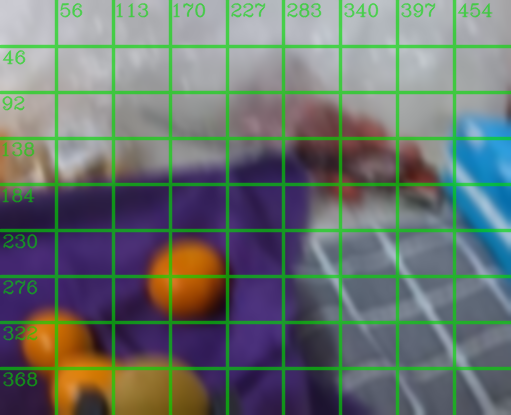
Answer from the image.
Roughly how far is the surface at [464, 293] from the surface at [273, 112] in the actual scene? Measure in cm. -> around 17 centimeters
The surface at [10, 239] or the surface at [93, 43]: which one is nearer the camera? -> the surface at [10, 239]
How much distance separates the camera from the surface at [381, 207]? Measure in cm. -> around 32 centimeters
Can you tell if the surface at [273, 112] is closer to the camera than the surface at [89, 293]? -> no
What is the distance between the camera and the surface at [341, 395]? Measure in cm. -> around 19 centimeters
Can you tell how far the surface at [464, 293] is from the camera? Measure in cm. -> around 24 centimeters
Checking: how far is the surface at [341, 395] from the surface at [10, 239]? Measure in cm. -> around 22 centimeters
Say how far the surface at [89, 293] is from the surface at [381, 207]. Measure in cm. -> around 20 centimeters
